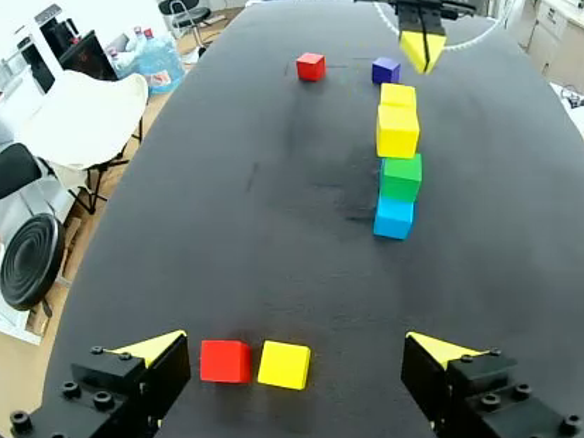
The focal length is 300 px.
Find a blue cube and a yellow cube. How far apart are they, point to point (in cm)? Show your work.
Blue cube: pixel (395, 214), depth ≈ 23.4 cm
Yellow cube: pixel (285, 362), depth ≈ 19.1 cm
Offset in the image plane ≈ 13.7 cm
Depth offset = 23.4 - 19.1 = 4.3 cm
Distance = √(offset in the image plane² + depth offset²) = √(13.7² + 4.3²) = 14.4 cm
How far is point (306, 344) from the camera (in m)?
0.22
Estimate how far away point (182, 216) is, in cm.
29.7
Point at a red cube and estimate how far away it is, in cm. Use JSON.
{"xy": [222, 359], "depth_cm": 19.4}
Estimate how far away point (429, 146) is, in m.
0.31
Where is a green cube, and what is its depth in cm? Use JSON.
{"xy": [401, 173], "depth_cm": 21.8}
